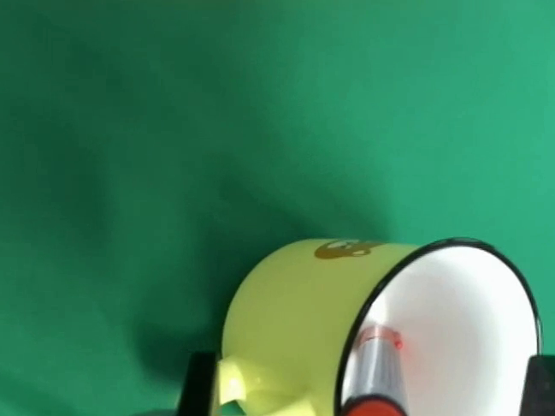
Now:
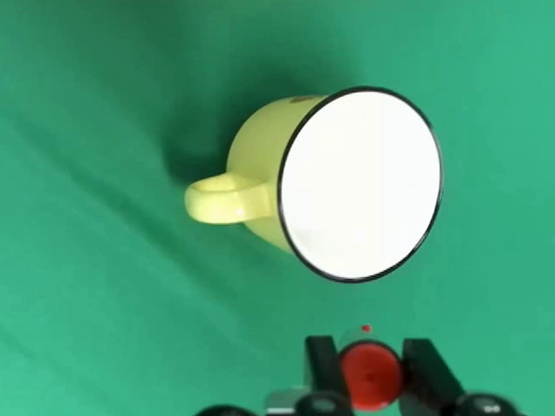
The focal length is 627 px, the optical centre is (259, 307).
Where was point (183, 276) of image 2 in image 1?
out of view
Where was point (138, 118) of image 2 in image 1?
[95, 283]
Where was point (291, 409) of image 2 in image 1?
on the gripper
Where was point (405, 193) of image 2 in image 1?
[494, 387]
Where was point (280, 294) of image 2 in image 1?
out of view
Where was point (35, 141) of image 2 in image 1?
out of view
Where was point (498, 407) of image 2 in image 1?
on the gripper
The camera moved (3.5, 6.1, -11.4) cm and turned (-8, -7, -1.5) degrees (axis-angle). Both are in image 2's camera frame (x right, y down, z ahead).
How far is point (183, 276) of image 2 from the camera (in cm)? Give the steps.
Same point in image 1: out of view, so can't triangulate
Estimated depth ≈ 37.6 cm
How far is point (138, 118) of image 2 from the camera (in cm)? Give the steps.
Same point in image 1: (95, 283)
Lens distortion: small
Corrected for the turn = (95, 283) rotated by (8, 7, 1.5) degrees = (175, 193)
Disparity in y = 193 - 118 = 75 px
Pixels from centre = 193 - 307 = -114 px
Depth = (focal length * move down - pixels from centre * move ahead) / disparity = (627 * 6.1 - (-114) * (-11.4)) / 75 = (3824.7 - 1299.6) / 75 = 2525.1 / 75 = 33.7 cm
